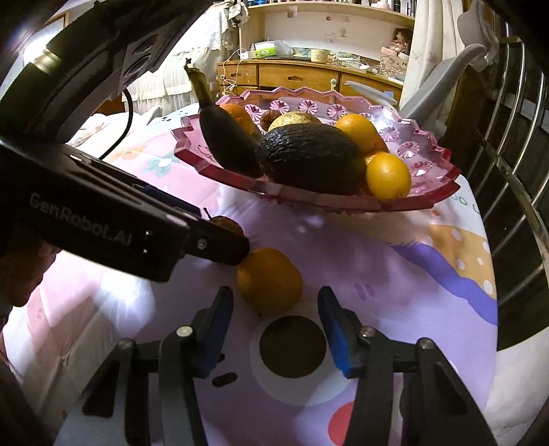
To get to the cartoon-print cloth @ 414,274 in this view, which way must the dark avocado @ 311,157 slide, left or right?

Right

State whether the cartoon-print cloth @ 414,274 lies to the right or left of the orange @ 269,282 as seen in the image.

Right

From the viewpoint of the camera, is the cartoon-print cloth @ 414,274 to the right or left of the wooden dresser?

Right

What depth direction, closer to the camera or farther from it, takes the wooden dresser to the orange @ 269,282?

Closer

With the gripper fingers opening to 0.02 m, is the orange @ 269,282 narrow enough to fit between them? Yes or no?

No

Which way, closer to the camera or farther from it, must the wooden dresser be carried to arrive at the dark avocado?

Closer

